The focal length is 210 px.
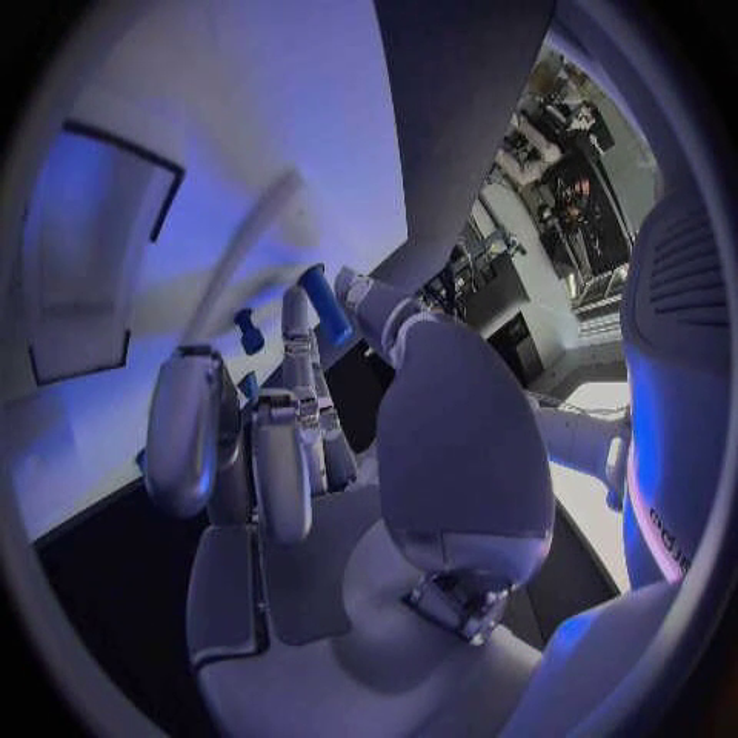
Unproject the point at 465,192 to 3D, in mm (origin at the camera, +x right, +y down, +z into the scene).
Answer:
(121, -167, 195)

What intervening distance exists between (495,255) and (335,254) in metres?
1.549

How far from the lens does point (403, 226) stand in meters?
0.178

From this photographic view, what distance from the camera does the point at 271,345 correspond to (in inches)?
7.29

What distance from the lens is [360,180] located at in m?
0.094

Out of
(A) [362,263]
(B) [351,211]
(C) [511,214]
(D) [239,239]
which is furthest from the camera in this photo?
(C) [511,214]

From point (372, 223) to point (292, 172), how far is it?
8.4cm

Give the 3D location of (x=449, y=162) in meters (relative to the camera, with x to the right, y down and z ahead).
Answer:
(0.069, -0.133, 0.127)

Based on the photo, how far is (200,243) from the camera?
0.198 feet

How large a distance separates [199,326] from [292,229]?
6.7 centimetres

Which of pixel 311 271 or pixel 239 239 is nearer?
pixel 239 239

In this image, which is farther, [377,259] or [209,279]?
[377,259]

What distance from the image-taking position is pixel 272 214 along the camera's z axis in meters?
0.076

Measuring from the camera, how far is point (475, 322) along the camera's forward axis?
4.396 ft

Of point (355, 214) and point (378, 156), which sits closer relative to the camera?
point (378, 156)

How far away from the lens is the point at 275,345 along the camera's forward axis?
194 mm

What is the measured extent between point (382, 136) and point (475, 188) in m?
0.201

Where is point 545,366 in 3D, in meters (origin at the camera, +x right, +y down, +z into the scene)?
(2.660, -0.020, 2.344)

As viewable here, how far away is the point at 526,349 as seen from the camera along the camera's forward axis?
7.979ft

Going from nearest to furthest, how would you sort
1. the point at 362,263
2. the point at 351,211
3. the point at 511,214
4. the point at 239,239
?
the point at 239,239 < the point at 351,211 < the point at 362,263 < the point at 511,214

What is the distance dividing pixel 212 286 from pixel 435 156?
0.157 meters

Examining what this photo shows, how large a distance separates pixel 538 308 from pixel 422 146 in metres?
3.276

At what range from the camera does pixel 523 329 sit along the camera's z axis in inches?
94.75
